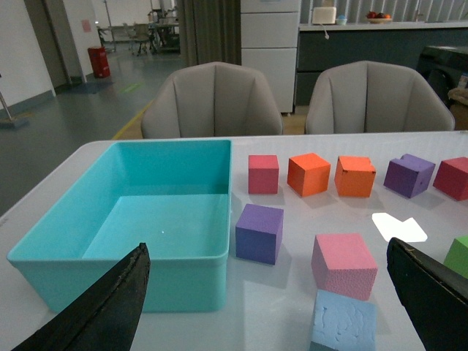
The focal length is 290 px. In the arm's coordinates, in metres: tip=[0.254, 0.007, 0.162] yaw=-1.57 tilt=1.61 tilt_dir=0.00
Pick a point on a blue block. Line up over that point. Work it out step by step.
Blue block: pixel (344, 319)
Where the gripper would land: below the picture
Gap right in the picture ≈ 0.101 m
Gap up in the picture ≈ 0.103 m
Picture right, in the arm's axes = (cos(yaw), sin(yaw)) = (cos(-1.57), sin(-1.57)) = (0.001, -1.000)
Picture up, in the arm's axes = (-sin(yaw), cos(yaw)) = (1.000, 0.001)
Move = gap right × picture right + gap up × picture up = 0.101 × (0.001, -1.000) + 0.103 × (1.000, 0.001) = (0.103, -0.101) m
Target = tip + move = (0.254, 0.007) + (0.103, -0.101) = (0.357, -0.094) m
Length of the move = √(0.103² + (-0.101)²) = 0.144 m
Lined up already (within 0.02 m)? 0.144 ≥ 0.02, so no
